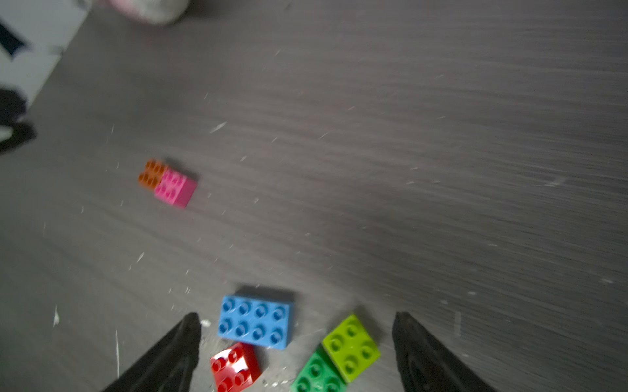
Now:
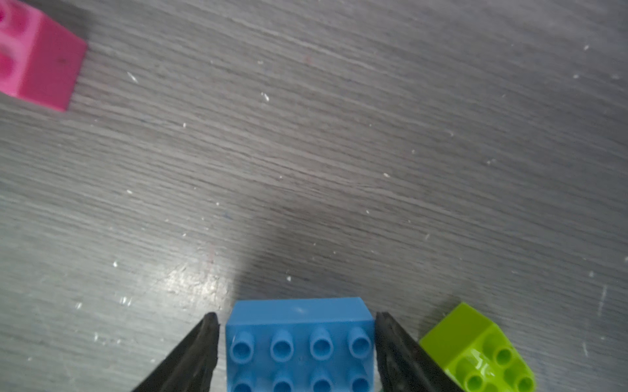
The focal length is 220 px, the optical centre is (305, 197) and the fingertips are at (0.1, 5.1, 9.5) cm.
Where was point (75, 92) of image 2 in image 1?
[189, 201]
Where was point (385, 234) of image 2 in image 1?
[307, 265]
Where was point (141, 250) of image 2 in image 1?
[198, 265]
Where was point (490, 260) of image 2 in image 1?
[369, 285]
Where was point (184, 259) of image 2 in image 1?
[213, 271]
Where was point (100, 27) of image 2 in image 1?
[202, 178]
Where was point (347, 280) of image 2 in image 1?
[285, 289]
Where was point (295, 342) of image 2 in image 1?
[250, 307]
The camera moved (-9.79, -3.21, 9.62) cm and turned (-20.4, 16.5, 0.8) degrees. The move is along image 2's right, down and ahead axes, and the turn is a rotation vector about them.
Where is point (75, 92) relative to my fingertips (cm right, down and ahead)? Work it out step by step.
Match in image 1: (189, 201)
Lens distortion: small, but non-square pixels can throw off triangulation
Depth by eye ≈ 9.8 cm
Right of the camera ≈ -10.2 cm
Down from the camera ≈ -4.4 cm
From the fingertips = (right, down, depth) - fingertips = (-10.2, -4.4, 9.8) - (0.1, 5.1, 9.5) = (-10.3, -9.5, 0.3) cm
If I closed now, would that point be between the fingertips? no
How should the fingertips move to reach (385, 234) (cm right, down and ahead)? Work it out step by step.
Match in image 1: (307, 265)
Lens distortion: small
Without the rotation = (307, 265) rotated by (20.4, -16.5, -0.8) degrees = (243, 186)
Shift in x = 243 - 385 = -142 px
Pixels from centre = 243 - 305 = -62 px
Depth = (focal length * move right - pixels from centre * move ahead) / shift = (220 * (-9.79) - (-62) * 9.62) / (-142) = (-2153.8 - (-596.44)) / (-142) = -1557.36 / (-142) = 11.0 cm
Right of the camera = (x - centre x) * depth / focal length = (385 - 305) * 11.0 / 220 = 4.0 cm
Down from the camera = (y - centre y) * depth / focal length = (234 - 197) * 11.0 / 220 = 1.9 cm
From the fingertips = (right, down, depth) - fingertips = (4.0, 1.9, 11.0) - (0.1, 5.1, 9.5) = (3.9, -3.2, 1.5) cm
If I closed now, would that point be between the fingertips? no
